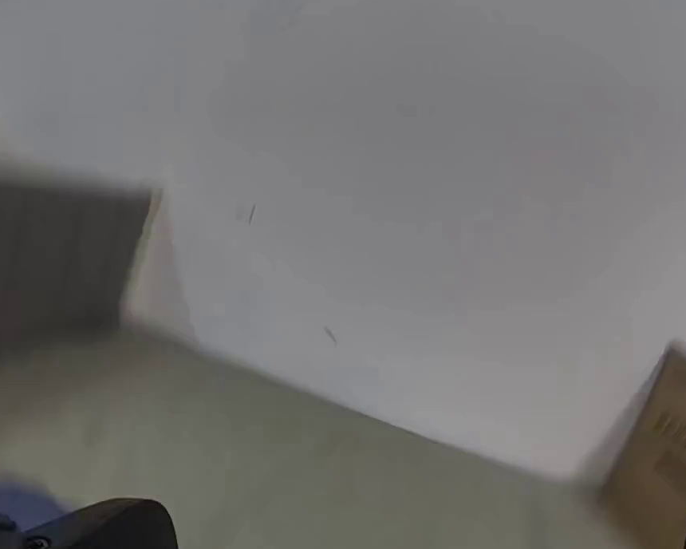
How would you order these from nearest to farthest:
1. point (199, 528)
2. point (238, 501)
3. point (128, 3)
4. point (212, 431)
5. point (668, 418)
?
point (199, 528) < point (238, 501) < point (212, 431) < point (668, 418) < point (128, 3)

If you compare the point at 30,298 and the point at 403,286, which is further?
the point at 403,286

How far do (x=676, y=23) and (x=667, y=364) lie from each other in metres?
1.072

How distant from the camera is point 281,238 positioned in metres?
1.192

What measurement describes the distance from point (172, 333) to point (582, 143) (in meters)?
1.240

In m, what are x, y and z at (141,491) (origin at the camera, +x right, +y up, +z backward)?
(-0.292, -0.293, -0.555)

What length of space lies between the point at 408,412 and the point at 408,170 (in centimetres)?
64.8

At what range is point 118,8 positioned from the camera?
3.940ft

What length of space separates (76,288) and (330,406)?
27.60 inches

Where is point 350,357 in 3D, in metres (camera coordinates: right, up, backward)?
(0.017, -0.221, -1.193)

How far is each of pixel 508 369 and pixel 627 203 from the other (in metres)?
0.579

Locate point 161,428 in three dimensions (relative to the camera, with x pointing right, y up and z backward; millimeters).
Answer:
(-326, -261, -737)

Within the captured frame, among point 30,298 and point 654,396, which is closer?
point 30,298

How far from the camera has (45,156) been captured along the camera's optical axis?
1.255 m

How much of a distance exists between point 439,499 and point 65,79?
1607 millimetres

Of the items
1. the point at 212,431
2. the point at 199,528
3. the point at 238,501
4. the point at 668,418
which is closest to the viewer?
the point at 199,528

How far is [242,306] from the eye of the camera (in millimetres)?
1215

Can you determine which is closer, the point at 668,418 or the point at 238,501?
the point at 238,501

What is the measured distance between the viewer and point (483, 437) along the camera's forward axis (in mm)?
1169

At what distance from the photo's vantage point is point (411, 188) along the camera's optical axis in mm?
1149

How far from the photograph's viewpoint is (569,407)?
1138 mm

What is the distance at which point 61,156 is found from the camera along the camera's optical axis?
4.091 ft

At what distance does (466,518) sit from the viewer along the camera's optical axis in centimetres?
81.8
